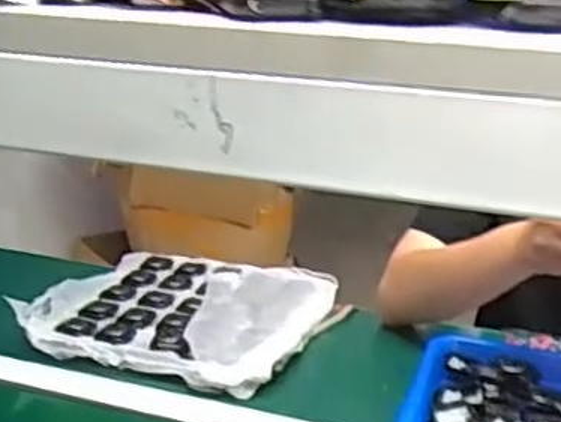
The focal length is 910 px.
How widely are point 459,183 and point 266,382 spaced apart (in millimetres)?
609

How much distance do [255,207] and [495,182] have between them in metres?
1.807

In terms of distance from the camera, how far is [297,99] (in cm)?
32.7

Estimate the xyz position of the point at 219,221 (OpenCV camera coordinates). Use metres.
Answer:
(-0.141, 0.024, 2.110)

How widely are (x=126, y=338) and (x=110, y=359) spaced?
1.77 inches

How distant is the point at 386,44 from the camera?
0.313m

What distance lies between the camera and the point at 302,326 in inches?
39.76

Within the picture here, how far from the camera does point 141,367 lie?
3.046ft

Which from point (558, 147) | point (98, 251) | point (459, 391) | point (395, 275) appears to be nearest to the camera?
point (558, 147)

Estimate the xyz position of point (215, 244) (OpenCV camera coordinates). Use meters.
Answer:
(-0.153, 0.077, 2.126)

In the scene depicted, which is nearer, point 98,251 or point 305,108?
point 305,108

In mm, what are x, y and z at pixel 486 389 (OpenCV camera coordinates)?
(191, 165, 869)

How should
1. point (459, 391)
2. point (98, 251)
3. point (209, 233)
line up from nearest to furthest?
point (459, 391) < point (209, 233) < point (98, 251)

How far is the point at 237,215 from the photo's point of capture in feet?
6.948

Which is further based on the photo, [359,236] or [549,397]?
[359,236]

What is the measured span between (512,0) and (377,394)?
71.7 centimetres

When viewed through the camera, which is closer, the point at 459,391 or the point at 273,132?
the point at 273,132

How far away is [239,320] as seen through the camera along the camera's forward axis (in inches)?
39.44

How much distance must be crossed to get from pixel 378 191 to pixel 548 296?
78.5cm

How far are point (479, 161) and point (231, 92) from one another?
91 millimetres

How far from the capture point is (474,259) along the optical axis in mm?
919

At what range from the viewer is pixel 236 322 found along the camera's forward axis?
0.996 m

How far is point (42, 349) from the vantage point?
3.070 ft
